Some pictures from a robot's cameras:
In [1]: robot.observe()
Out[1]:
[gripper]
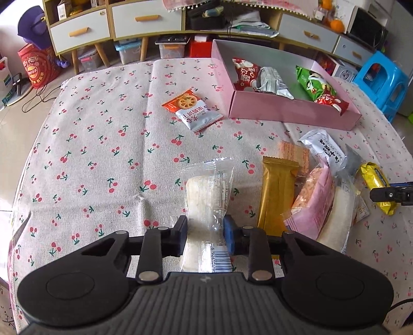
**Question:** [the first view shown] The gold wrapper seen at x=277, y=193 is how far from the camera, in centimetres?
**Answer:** 17.3

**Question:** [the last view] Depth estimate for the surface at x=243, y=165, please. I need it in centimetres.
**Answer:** 21.1

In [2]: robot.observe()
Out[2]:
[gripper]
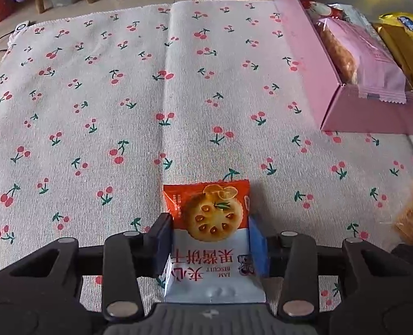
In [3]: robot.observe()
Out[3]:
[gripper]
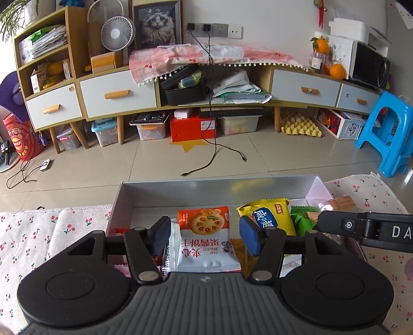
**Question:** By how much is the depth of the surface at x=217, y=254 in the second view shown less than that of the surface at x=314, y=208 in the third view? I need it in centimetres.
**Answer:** 6.5

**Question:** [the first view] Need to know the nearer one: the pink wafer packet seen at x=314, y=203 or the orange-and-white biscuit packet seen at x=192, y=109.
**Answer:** pink wafer packet

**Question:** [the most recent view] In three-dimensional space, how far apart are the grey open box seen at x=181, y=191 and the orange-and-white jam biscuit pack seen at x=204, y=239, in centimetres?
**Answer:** 7.7

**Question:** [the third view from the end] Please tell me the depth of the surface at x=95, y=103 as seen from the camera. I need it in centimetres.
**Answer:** 25.7

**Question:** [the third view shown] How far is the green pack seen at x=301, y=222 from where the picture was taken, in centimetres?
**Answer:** 18.0

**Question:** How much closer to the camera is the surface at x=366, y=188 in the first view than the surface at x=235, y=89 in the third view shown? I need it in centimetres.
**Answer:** 61.8

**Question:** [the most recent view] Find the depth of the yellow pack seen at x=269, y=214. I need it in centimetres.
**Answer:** 19.9

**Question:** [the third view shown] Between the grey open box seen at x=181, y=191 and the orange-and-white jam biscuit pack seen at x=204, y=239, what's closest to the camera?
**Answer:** orange-and-white jam biscuit pack

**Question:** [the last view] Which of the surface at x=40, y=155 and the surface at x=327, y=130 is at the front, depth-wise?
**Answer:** surface at x=40, y=155

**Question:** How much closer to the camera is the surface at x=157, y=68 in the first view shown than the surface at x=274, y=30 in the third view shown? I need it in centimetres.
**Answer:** 53.2

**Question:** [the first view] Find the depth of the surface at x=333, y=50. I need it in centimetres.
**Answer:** 89.6

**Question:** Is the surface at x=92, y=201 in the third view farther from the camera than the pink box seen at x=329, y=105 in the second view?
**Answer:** yes

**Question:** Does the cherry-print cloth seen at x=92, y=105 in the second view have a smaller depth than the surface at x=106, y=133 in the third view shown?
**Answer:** yes

